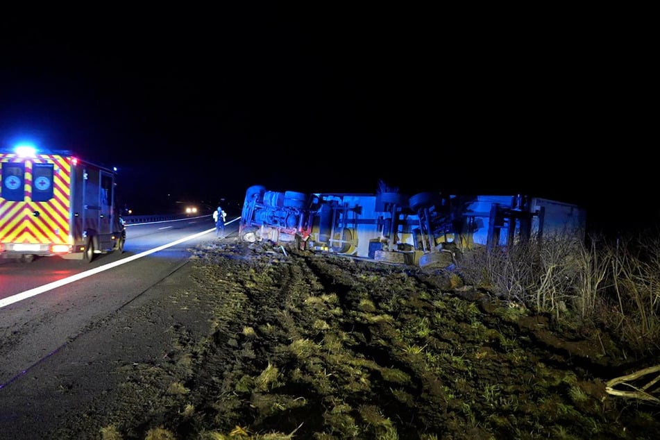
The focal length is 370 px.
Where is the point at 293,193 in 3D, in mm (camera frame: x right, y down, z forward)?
(-1388, -1028, 14273)

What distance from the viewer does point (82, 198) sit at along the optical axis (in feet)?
29.7

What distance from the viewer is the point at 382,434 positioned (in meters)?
3.03

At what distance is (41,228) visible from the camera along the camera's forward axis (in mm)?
8492

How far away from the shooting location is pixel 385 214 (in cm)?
1266

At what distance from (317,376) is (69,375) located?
2.51 meters

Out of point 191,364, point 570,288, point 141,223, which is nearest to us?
point 191,364

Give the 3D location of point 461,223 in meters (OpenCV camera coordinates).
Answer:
(3.97, 0.09, 11.18)

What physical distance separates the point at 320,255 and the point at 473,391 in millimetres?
9806

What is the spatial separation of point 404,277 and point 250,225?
32.7 ft

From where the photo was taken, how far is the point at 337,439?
116 inches

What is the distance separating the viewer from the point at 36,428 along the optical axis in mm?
2898

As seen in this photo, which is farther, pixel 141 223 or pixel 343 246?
pixel 141 223

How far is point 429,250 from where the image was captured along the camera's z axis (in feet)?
37.2

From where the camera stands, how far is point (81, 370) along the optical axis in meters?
3.83

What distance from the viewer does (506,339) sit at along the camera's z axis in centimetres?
518

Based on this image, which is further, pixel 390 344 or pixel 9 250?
pixel 9 250

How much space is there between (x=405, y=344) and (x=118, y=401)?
3.33 meters

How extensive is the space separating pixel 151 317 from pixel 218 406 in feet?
9.32

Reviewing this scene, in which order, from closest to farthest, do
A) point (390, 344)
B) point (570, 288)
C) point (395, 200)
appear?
1. point (390, 344)
2. point (570, 288)
3. point (395, 200)

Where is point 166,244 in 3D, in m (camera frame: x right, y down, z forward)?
(-6.61, 1.00, 15.05)

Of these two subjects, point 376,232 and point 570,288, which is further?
point 376,232

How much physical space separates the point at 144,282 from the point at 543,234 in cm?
1009
